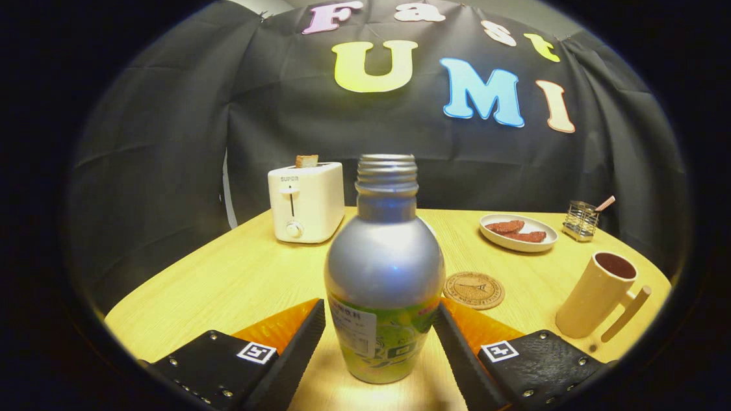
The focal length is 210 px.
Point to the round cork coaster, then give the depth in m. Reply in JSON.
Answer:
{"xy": [474, 290], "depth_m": 0.218}

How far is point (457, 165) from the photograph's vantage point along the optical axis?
0.65 meters

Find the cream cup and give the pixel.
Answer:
(597, 294)

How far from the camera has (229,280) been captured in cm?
24.5

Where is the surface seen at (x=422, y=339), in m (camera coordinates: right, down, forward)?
(0.032, 0.089, 0.097)

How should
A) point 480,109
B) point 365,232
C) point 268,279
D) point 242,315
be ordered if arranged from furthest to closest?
point 480,109
point 268,279
point 242,315
point 365,232

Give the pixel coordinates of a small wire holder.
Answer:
[581, 220]

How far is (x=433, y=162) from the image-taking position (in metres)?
0.65

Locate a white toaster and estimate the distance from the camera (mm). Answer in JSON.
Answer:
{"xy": [306, 201], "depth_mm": 336}

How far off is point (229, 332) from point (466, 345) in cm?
23.0

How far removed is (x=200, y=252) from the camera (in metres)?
0.32

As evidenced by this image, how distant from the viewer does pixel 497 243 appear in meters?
0.34

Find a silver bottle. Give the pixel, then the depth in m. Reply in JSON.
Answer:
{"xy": [384, 268], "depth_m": 0.081}

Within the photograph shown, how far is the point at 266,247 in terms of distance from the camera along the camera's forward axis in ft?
1.12

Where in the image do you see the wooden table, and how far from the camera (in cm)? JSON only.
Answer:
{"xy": [217, 287], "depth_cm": 22.6}

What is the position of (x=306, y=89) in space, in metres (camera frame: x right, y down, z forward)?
(-0.209, -0.460, 0.610)

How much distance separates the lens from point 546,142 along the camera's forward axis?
582mm

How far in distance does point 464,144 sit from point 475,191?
0.622ft

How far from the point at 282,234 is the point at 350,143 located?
0.42 m

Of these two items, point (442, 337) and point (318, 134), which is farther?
point (318, 134)

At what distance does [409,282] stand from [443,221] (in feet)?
1.50

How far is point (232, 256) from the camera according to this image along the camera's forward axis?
1.024 ft
